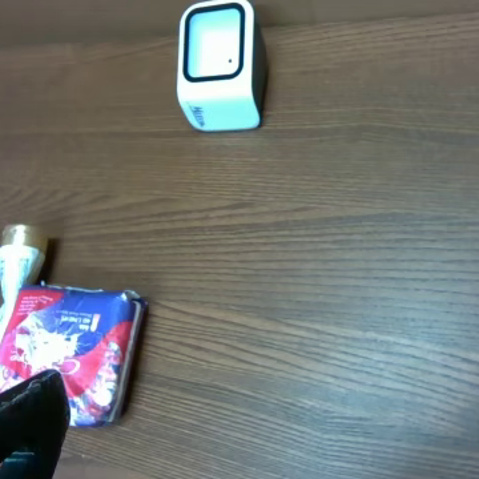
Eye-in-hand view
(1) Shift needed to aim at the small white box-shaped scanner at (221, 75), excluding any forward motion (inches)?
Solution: 2.3 inches to the left, 1.5 inches up
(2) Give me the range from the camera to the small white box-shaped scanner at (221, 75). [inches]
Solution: 18.3 inches
